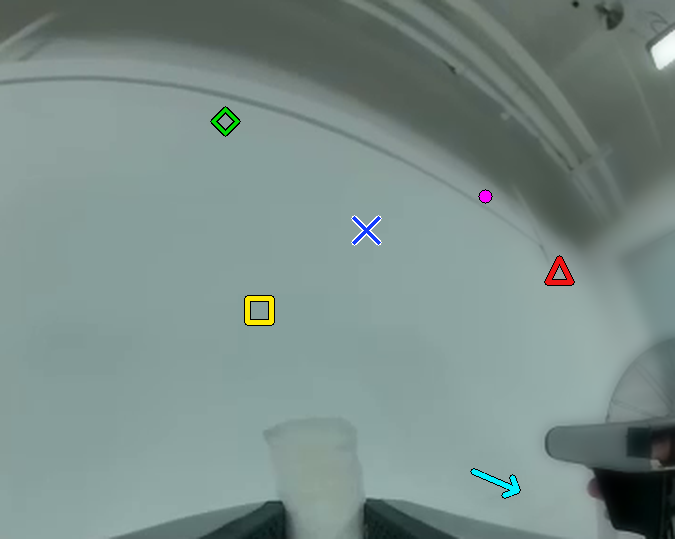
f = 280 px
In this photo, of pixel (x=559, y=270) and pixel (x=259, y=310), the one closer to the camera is pixel (x=259, y=310).
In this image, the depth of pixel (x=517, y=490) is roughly 48.7 cm.
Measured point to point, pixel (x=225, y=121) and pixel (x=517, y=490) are 119.5 cm apart.
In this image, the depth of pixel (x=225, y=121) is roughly 72.0 cm.
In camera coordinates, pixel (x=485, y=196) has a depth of 134.4 cm.
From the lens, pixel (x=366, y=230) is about 71.8 cm away.
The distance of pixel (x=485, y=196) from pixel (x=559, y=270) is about 66.5 cm.
